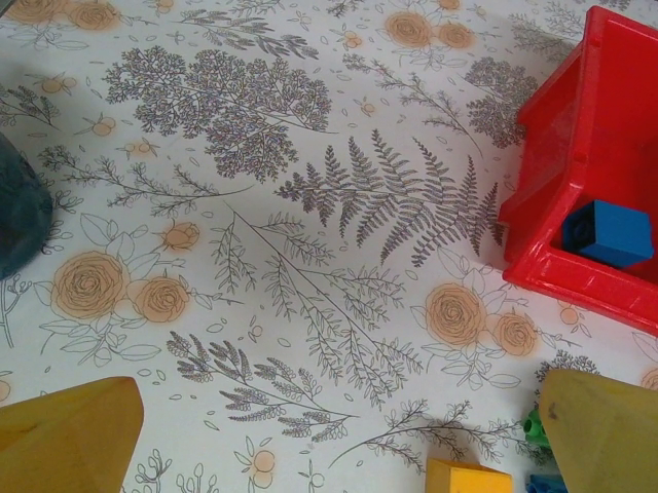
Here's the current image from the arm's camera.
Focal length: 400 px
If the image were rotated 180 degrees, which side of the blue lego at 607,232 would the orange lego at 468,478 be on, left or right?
Right
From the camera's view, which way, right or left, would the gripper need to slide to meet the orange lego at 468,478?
Right
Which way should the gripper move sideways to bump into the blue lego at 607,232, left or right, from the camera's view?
Right
